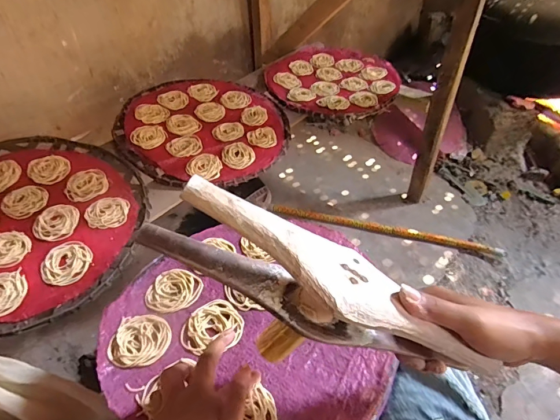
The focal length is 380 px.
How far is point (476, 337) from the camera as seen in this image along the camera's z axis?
0.301 m

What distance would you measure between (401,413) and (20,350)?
845 millimetres

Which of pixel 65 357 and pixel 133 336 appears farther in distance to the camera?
pixel 65 357

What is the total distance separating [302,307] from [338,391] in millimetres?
142

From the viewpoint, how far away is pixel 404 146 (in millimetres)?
1403

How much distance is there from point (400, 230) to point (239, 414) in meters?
0.856

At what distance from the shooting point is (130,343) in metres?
0.441

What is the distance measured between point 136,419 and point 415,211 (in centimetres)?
98.1

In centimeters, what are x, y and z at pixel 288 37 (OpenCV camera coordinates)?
(2.6, -53.9, 117.7)

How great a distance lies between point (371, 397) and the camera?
0.395 m

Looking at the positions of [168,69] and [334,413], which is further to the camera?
[168,69]

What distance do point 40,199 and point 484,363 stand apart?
707 mm

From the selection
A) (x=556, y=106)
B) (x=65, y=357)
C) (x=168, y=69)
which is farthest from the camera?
(x=556, y=106)

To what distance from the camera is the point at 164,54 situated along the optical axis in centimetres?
105.3

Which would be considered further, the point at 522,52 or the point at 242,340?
the point at 522,52

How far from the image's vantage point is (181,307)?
0.486 m

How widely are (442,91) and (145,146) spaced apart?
2.385 ft

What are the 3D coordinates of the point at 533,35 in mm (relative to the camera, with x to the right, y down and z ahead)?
(738, -510, 1122)

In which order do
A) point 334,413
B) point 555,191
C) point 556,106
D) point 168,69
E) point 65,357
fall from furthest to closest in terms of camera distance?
point 556,106 → point 555,191 → point 168,69 → point 65,357 → point 334,413

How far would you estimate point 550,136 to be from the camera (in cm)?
130.3

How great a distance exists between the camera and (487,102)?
131.2 cm

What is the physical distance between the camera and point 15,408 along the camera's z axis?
1.589ft

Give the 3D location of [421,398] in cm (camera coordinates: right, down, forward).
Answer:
(17.6, 23.5, 48.1)
